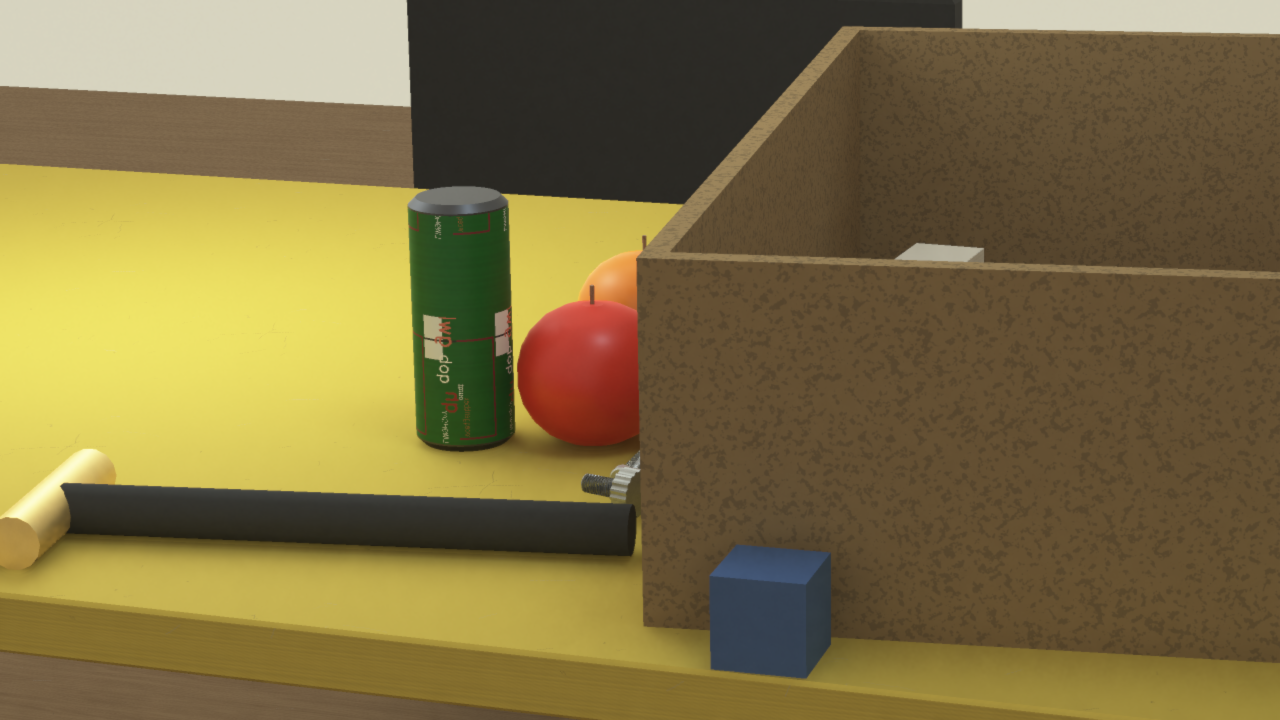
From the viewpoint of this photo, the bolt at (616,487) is 1.6 m away.
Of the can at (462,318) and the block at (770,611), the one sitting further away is the can.
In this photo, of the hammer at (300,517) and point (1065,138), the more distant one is point (1065,138).
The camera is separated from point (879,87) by 1.9 m.
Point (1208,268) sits 1.9 m from the camera.
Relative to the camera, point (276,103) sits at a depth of 6.6 m.
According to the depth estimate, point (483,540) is 1.5 m from the camera.
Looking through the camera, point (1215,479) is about 1.3 m away.
